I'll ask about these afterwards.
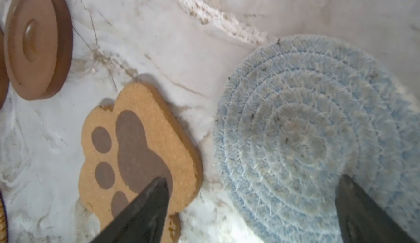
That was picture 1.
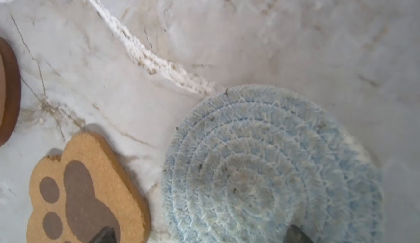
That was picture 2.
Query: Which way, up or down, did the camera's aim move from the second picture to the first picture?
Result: down
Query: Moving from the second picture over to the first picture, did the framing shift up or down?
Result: down
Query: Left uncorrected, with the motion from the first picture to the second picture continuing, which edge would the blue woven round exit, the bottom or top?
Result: bottom
